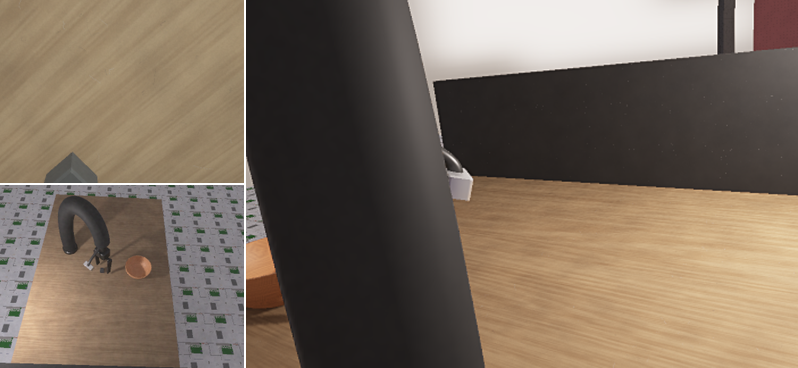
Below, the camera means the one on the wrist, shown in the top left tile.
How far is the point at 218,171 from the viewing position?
15.6cm

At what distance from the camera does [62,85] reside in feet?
0.420

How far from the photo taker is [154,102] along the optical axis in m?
0.140

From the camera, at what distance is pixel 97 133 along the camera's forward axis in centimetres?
13.6
